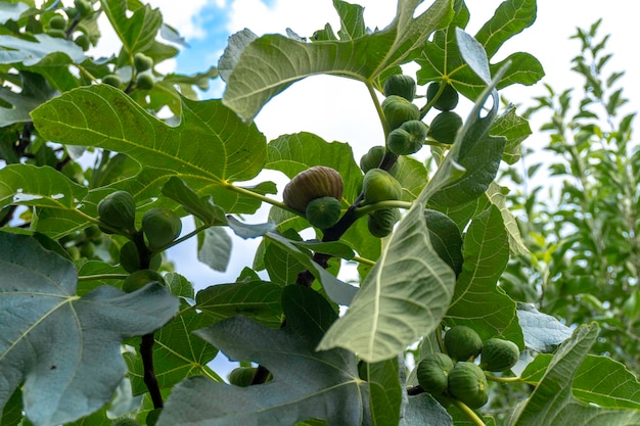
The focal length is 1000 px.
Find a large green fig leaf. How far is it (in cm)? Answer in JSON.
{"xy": [408, 268], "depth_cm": 63.7}
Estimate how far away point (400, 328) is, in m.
0.59
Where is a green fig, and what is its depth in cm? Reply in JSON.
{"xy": [468, 384], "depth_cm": 74.8}
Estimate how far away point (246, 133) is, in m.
0.84
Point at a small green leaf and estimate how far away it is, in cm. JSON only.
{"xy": [483, 278], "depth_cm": 80.7}
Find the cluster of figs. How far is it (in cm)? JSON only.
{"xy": [377, 180], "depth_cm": 80.4}
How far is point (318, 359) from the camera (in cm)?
73.9
